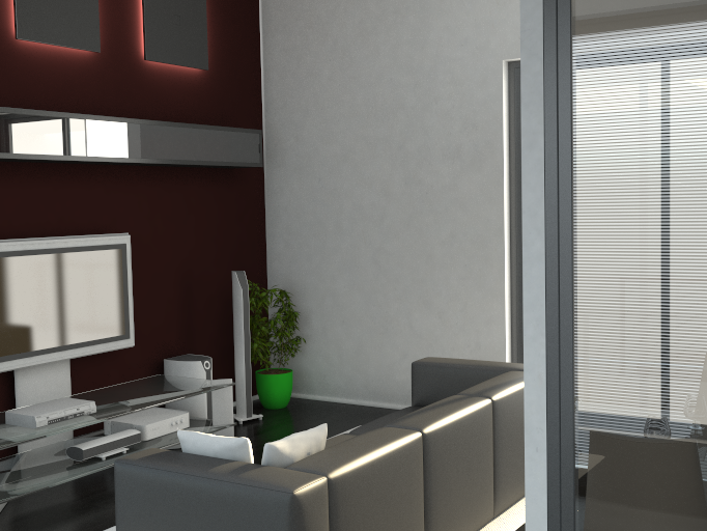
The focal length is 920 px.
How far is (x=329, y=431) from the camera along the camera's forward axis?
266 inches

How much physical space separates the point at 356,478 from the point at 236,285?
3.67 meters

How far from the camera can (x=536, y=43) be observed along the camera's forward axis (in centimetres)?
189

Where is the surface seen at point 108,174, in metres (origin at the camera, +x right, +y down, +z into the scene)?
(-1.73, -0.64, 6.54)

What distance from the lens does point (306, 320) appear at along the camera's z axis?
25.9ft

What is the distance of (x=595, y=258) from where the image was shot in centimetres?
186

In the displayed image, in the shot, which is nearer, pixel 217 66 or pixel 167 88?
pixel 167 88

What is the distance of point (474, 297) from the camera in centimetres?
702

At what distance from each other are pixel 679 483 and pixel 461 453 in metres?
2.64

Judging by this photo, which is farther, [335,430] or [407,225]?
[407,225]

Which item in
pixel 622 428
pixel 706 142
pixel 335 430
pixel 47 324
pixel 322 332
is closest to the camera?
pixel 706 142

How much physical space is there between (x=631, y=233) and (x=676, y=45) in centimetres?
37

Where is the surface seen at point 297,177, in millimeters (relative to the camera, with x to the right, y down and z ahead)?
(-480, -746, 7845)

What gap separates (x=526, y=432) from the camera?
1968mm

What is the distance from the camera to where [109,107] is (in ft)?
21.4

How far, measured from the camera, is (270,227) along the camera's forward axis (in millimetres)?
8038

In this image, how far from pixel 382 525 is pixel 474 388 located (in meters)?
1.34

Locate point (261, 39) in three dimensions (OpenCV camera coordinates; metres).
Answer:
(-0.79, -1.94, 7.94)

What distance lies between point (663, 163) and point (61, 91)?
5186mm

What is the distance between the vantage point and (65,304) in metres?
6.00

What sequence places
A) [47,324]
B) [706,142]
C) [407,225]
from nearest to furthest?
[706,142] → [47,324] → [407,225]

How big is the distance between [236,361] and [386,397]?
4.17 feet

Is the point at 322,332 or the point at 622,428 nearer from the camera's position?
the point at 622,428
